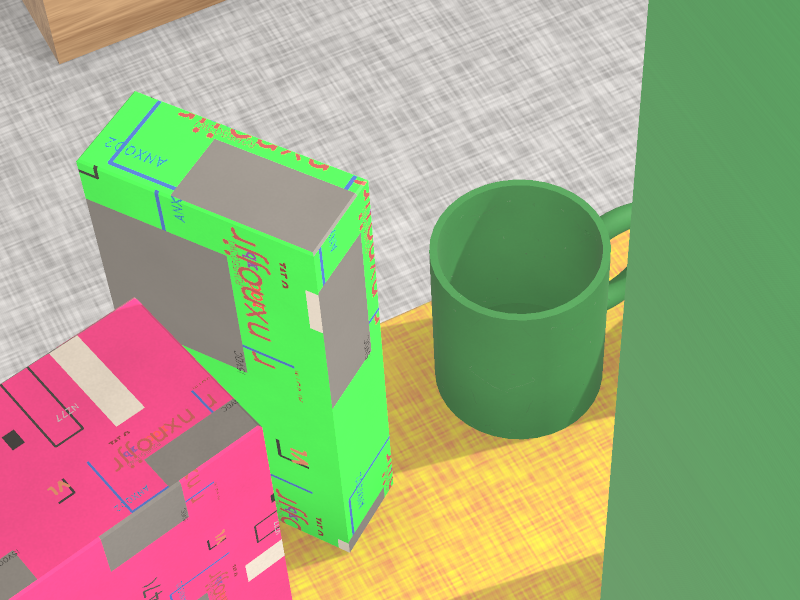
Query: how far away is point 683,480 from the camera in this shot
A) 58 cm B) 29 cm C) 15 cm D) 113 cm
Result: A
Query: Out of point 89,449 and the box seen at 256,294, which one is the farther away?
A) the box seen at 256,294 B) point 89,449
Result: A
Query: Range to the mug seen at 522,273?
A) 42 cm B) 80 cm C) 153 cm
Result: B
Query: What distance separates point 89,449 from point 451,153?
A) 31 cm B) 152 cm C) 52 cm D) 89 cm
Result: B
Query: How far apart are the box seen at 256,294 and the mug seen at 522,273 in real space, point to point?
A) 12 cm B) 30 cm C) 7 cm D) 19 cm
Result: D
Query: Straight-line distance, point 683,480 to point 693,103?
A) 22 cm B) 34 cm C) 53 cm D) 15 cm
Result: D
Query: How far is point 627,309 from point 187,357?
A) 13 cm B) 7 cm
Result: A
